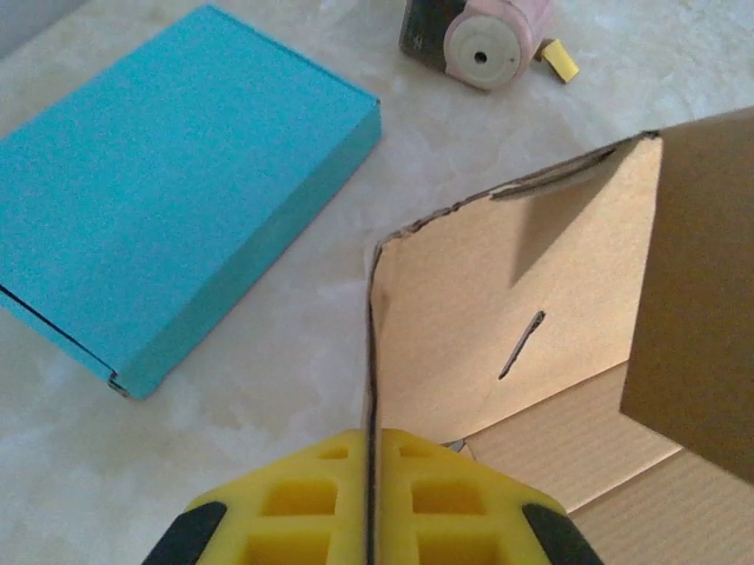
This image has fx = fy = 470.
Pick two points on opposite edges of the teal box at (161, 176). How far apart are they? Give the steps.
True span ≈ 13.5 cm
Edges: (71, 94), (264, 270)
Span in pixels = √((264 − 71)² + (270 − 94)²) = 261 px
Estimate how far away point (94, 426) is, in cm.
19.7
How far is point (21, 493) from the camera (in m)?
0.183
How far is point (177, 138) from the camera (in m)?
0.232
